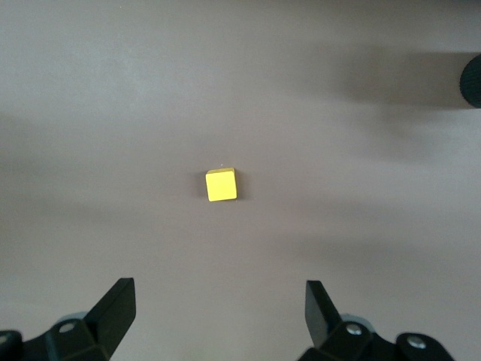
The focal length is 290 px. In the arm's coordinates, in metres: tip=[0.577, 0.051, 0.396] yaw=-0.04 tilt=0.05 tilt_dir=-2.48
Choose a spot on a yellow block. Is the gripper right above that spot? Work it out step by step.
Yellow block: pixel (219, 180)
Where the gripper would land: (243, 181)
Error right in the image: about -0.039 m
Error up in the image: about 0.010 m
Image right, in the arm's axes = (cos(yaw), sin(yaw)) = (cos(-0.04), sin(-0.04)) = (0.999, -0.040)
Image up, in the arm's axes = (-sin(yaw), cos(yaw)) = (0.040, 0.999)
Move = error right * image right + error up * image up = -0.039 * (0.999, -0.040) + 0.010 * (0.040, 0.999) = (-0.039, 0.012) m
Goal = tip + move = (0.577, 0.051) + (-0.039, 0.012) = (0.538, 0.063) m
Length of the move = sqrt((-0.039)^2 + 0.012^2) = 0.041 m
Lined up (within 0.02 m)? 0.041 >= 0.02, so no
